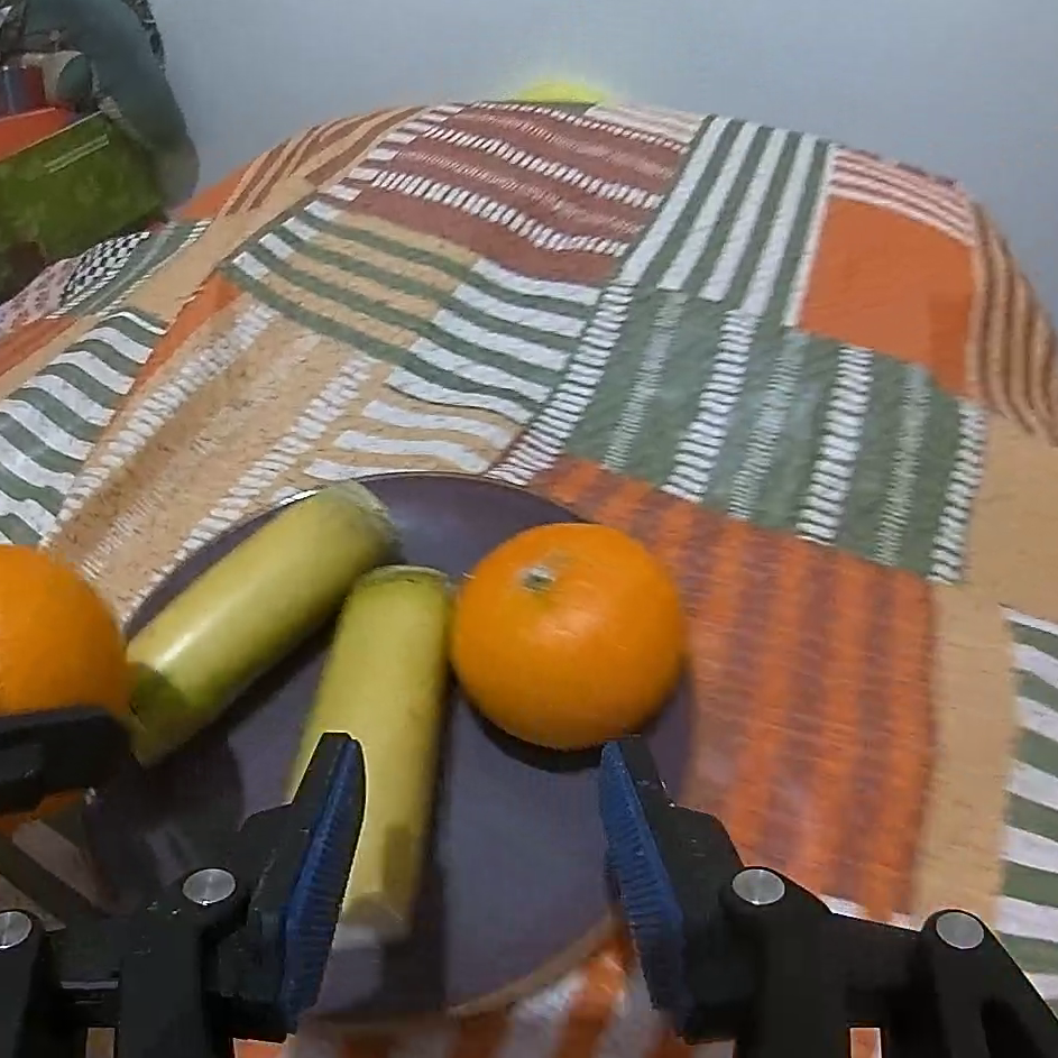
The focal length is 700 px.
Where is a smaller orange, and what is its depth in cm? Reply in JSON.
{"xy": [563, 629], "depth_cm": 16.8}
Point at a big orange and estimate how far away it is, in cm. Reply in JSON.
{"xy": [5, 641], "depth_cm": 11.4}
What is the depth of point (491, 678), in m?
0.177
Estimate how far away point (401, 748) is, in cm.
16.9
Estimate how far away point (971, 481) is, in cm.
27.7
